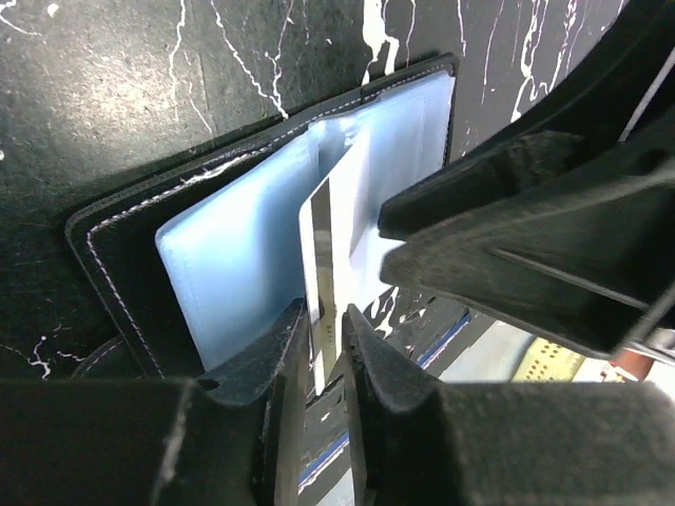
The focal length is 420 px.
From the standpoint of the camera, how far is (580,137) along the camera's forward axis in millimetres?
141

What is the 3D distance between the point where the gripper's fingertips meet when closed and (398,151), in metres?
0.068

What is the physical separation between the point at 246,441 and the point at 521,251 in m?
0.107

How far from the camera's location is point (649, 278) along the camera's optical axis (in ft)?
0.398

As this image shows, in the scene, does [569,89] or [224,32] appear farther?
[569,89]

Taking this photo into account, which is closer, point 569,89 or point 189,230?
point 189,230

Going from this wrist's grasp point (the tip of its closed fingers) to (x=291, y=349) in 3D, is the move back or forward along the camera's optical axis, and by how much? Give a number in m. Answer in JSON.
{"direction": "back", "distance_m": 0.050}

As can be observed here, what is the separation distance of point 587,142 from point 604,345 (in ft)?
0.225

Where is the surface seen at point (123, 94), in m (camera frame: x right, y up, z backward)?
(-0.046, 0.036, -0.091)

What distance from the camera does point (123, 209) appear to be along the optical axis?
10.2 centimetres

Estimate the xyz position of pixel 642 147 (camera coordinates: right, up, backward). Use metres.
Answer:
(0.081, 0.028, -0.106)

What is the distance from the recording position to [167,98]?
99 mm

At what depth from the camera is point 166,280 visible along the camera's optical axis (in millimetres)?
120

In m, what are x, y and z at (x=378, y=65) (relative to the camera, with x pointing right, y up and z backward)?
(0.017, 0.067, -0.146)

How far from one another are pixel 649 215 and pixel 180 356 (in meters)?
0.149

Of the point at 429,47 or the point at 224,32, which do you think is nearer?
the point at 224,32

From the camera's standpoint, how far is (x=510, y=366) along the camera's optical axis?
0.711 m

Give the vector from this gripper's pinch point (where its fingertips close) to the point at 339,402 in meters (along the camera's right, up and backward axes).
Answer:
(0.007, -0.072, -0.109)

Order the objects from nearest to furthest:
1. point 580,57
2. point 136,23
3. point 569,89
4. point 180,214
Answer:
point 136,23 → point 180,214 → point 569,89 → point 580,57

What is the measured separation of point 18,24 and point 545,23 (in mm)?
252

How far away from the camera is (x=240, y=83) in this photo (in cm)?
11.1

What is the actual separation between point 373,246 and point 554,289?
70mm

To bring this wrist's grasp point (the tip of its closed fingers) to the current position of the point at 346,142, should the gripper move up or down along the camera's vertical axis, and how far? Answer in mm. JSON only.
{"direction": "up", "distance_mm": 55}

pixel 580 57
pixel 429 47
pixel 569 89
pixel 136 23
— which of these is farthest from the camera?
pixel 580 57

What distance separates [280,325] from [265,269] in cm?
2.4

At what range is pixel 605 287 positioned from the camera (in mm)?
123

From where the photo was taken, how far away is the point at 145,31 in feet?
0.291
